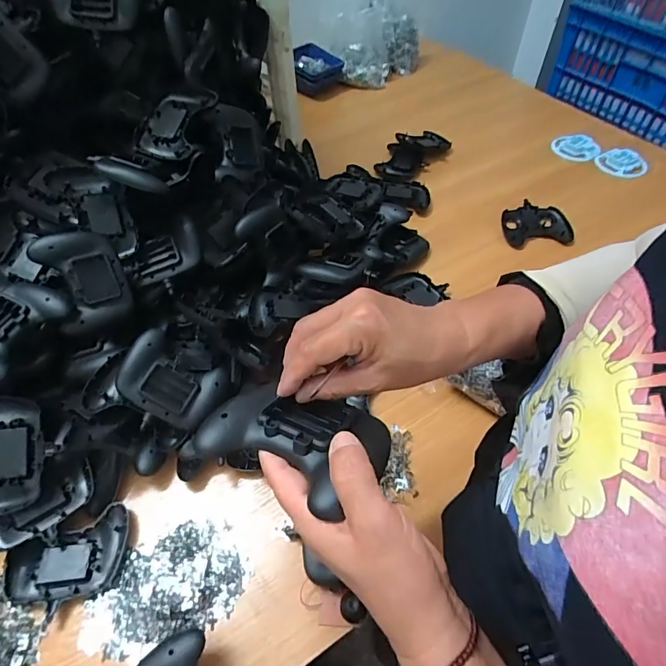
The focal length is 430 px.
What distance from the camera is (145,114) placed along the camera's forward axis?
588 mm

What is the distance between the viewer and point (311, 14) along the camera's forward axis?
3.343 ft

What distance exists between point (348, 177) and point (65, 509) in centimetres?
67.3

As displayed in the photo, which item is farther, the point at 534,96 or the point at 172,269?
the point at 534,96

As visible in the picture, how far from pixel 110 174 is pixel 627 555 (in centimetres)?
57.1

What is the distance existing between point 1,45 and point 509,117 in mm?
1013

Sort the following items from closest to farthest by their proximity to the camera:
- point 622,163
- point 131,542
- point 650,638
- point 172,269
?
point 650,638, point 131,542, point 172,269, point 622,163

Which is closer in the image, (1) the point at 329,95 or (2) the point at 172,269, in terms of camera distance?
(2) the point at 172,269

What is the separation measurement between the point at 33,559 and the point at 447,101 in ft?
3.962

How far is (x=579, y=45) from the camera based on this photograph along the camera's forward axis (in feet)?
4.007

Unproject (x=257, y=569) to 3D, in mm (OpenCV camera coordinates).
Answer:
(-84, 263, 479)

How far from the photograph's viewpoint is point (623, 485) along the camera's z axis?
0.175 metres

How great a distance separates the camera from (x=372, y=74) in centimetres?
115.0

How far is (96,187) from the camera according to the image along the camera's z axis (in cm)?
55.3

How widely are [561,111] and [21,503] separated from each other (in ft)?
4.281

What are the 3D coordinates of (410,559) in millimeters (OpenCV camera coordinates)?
(39, 114, 216)

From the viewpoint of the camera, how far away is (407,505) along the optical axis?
51.1cm

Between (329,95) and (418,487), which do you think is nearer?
(418,487)

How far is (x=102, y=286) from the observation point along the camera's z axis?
1.718 ft

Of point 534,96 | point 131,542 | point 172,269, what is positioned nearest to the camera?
point 131,542

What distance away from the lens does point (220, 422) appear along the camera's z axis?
28.9 cm

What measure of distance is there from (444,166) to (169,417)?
0.782m

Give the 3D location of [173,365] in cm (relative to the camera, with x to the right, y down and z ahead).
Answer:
(-19.1, 3.9, 51.2)
